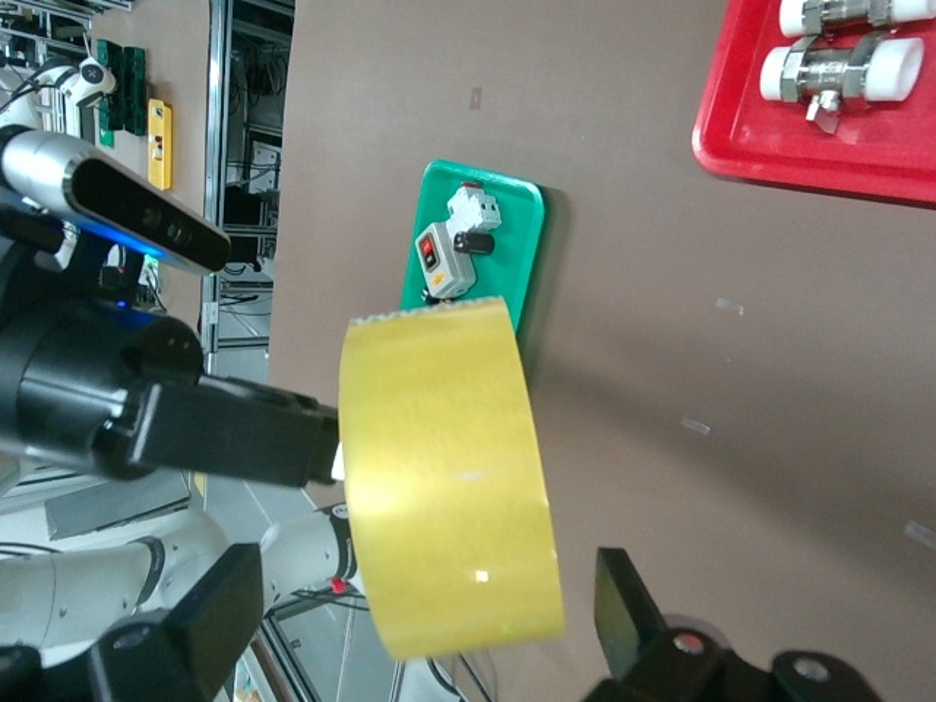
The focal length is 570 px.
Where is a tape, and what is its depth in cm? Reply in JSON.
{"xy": [446, 468], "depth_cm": 14.8}
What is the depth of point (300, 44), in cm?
123.4
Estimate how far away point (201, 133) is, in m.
1.875
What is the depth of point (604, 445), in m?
0.675
